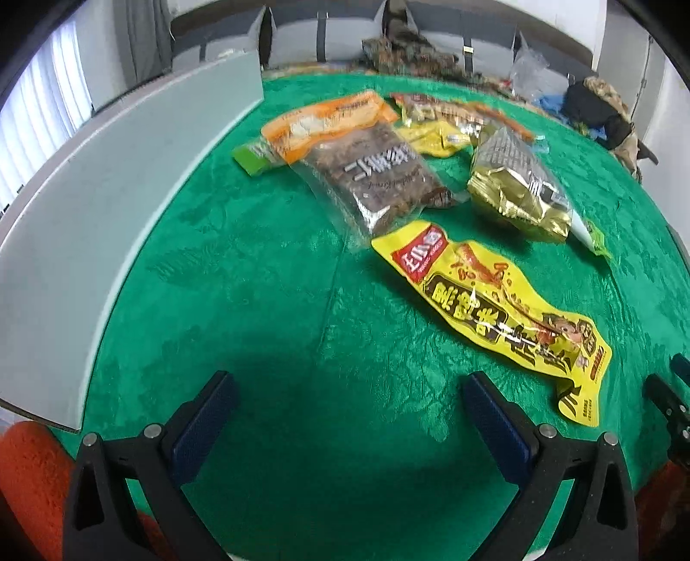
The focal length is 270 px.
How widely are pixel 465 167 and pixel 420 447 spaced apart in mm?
228

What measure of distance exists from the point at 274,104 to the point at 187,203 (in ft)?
0.826

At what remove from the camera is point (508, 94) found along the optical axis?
27.75 inches

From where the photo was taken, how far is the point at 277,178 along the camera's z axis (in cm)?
19.1

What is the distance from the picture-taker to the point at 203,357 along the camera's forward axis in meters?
0.115

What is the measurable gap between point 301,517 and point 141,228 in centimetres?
21.3

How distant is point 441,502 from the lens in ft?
0.265

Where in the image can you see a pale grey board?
(107, 207)

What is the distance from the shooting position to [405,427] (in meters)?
0.100

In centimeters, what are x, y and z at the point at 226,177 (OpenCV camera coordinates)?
(-10.6, -10.3, 19.8)

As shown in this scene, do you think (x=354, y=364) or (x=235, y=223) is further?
(x=235, y=223)

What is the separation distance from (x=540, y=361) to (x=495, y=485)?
0.063m

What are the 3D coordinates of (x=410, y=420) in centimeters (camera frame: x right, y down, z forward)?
(2.6, 5.2, 10.1)

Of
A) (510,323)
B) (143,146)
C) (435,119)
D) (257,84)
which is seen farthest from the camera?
(257,84)

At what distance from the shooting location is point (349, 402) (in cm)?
10.6

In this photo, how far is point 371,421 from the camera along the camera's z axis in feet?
0.333

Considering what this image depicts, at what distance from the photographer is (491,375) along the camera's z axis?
4.35 inches

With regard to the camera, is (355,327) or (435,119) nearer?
(355,327)
